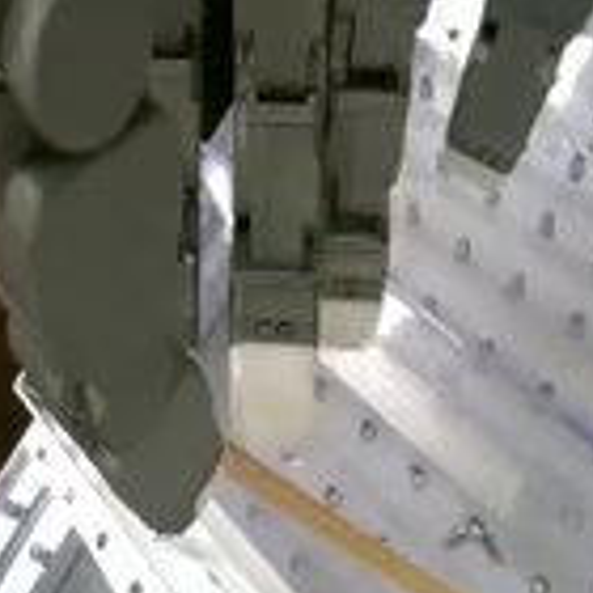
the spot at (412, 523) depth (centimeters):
23.1
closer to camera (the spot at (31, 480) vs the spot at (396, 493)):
spot at (396, 493)
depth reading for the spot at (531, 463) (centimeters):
22.5
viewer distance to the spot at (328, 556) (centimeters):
23.4
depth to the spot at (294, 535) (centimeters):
23.9
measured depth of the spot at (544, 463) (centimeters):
22.4
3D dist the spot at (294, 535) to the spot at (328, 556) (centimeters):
1.5
